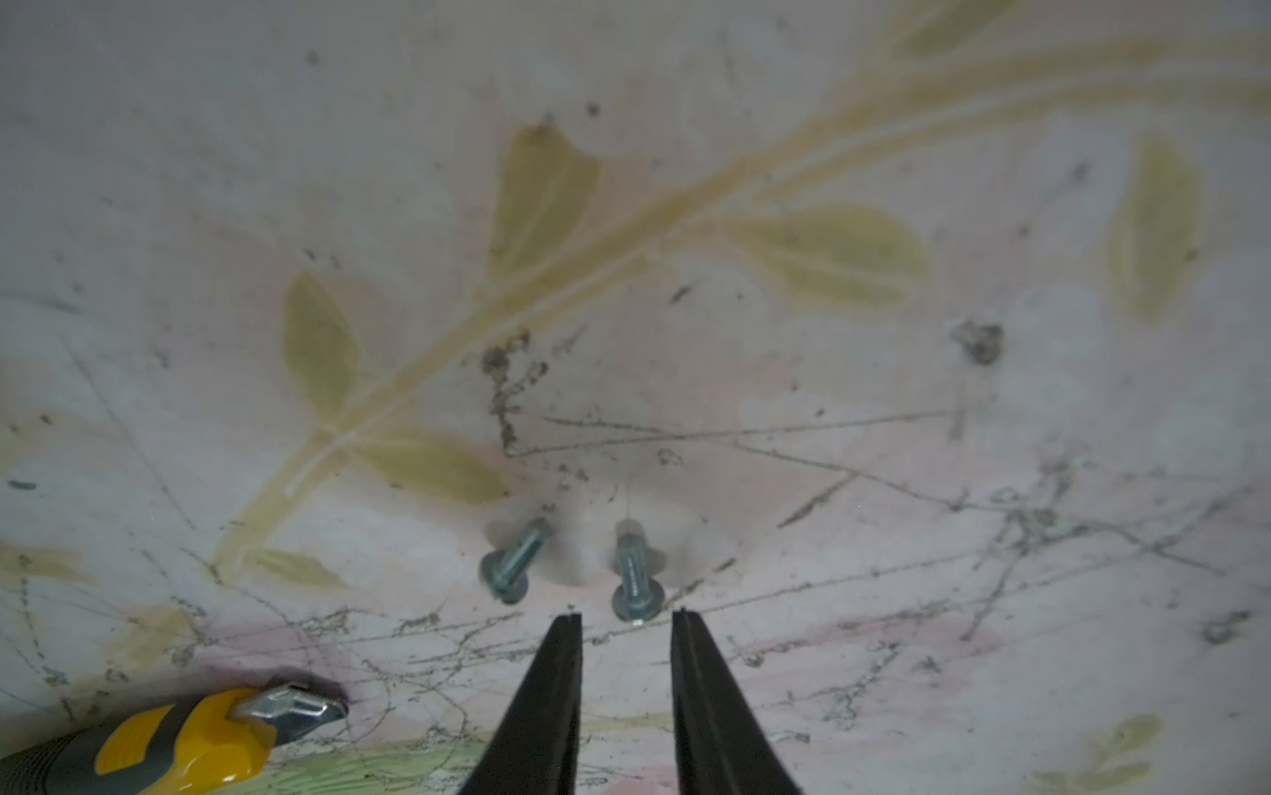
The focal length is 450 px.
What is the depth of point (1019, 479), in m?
0.085
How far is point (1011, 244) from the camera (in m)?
0.063
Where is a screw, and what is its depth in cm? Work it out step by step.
Position in the image: (637, 597)
Edges: (636, 624), (643, 539)
Apparent size = √((643 - 636)² + (624 - 539)²) = 85 px
Actual size ≈ 1.8 cm
Distance = focal length × actual size / apparent size = 450 × 1.8 / 85 = 9.5 cm
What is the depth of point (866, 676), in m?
0.121
